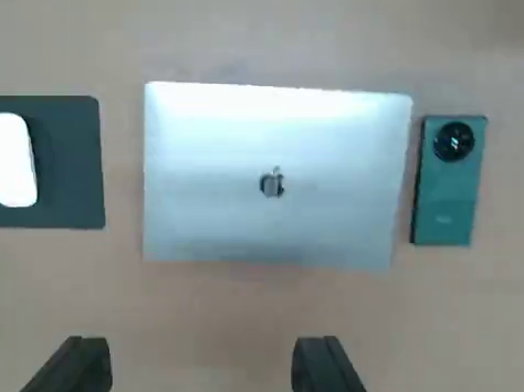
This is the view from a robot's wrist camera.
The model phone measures 7.5 cm across.
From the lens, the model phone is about 50.2 cm away.
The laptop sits 51.1 cm from the camera.
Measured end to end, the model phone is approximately 15.5 cm.
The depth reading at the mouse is 50.6 cm.
